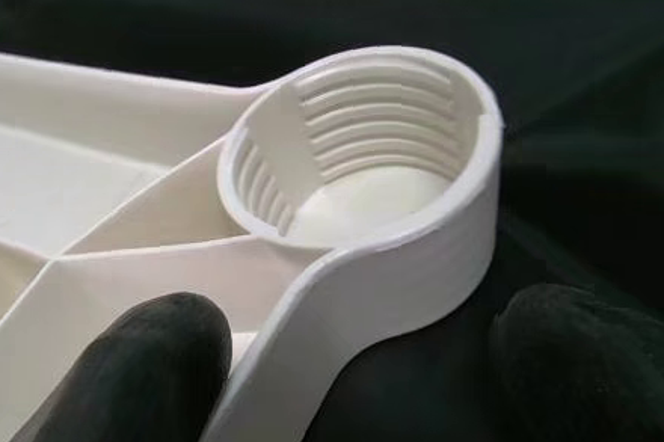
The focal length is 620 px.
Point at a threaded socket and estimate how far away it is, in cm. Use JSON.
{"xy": [356, 162], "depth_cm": 14.1}
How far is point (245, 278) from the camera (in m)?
0.117
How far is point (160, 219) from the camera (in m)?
0.134
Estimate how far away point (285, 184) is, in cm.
13.5
